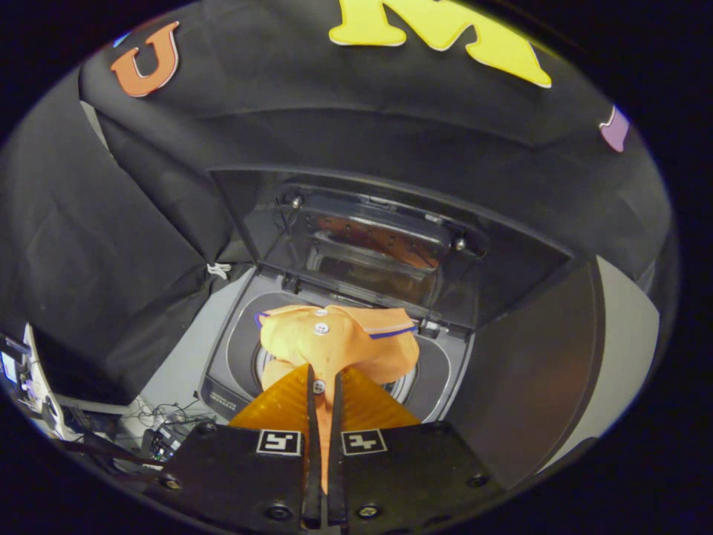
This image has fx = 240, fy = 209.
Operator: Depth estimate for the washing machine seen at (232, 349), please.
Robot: 30.0 cm, roughly.
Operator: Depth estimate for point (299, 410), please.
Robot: 8.7 cm, roughly.
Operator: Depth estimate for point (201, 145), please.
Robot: 49.0 cm, roughly.
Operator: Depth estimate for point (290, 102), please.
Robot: 34.9 cm, roughly.
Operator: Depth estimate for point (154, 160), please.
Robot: 51.7 cm, roughly.
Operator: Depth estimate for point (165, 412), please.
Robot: 63.2 cm, roughly.
